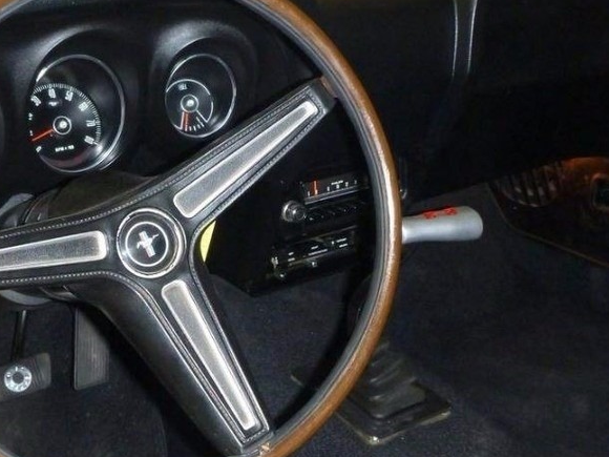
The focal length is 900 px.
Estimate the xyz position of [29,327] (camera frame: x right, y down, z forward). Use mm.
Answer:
(-580, 208, 1860)

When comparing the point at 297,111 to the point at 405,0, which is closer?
the point at 297,111

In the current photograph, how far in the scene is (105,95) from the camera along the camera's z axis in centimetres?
127

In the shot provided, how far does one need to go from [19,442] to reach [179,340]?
102cm

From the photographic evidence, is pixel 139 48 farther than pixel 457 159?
No

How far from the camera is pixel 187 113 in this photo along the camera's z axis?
4.50 ft

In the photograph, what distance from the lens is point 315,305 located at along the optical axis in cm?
205

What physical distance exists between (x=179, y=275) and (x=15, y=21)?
40cm

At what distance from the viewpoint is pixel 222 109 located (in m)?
1.37

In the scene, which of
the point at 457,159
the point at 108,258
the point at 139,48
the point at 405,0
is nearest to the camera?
the point at 108,258

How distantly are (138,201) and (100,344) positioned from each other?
2.66ft

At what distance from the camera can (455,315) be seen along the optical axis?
2.37 m

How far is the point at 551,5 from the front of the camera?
1.63 m

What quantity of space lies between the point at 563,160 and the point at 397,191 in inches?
47.4

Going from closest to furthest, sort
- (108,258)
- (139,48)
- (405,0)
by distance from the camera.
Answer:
(108,258) < (139,48) < (405,0)

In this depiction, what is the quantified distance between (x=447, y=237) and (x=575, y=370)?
1031mm

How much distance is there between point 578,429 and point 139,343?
128 centimetres

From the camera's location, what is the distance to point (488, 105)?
1743 mm

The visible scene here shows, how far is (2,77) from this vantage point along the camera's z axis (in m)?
1.16

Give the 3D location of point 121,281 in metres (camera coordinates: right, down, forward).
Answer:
(-0.21, 0.06, 1.02)

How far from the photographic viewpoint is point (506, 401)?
2116 mm

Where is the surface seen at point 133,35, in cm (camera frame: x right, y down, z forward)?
(-24, -27, 124)

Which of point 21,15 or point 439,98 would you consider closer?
point 21,15
